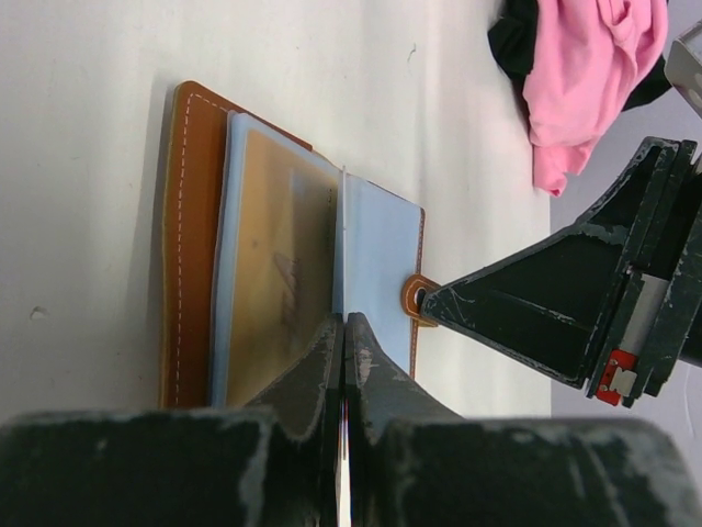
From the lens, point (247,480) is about 3 centimetres away.
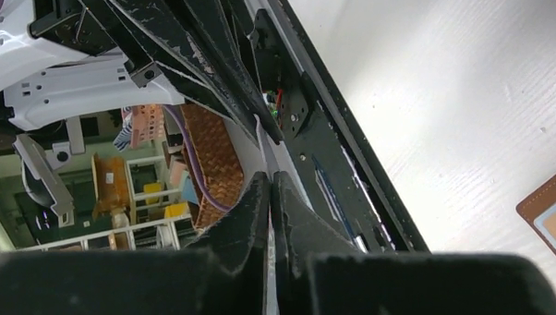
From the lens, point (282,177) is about 14 centimetres away.
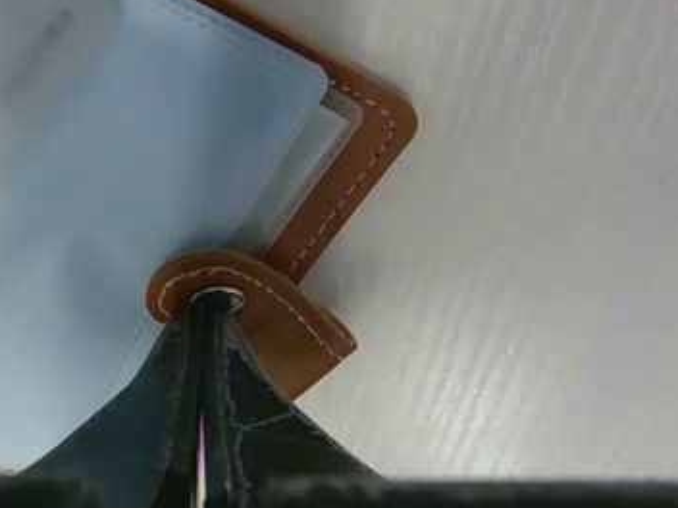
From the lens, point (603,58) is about 14 centimetres away.
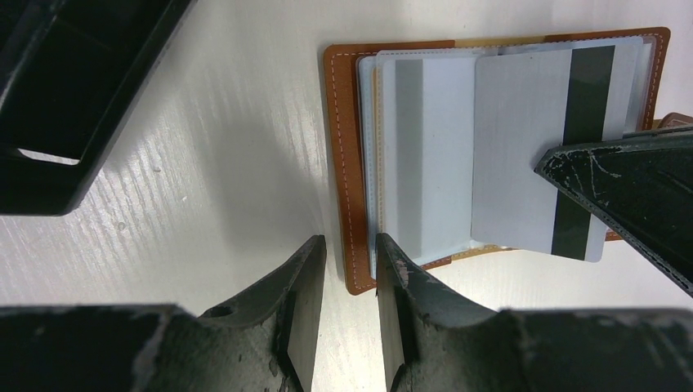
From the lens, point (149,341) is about 3 centimetres away.
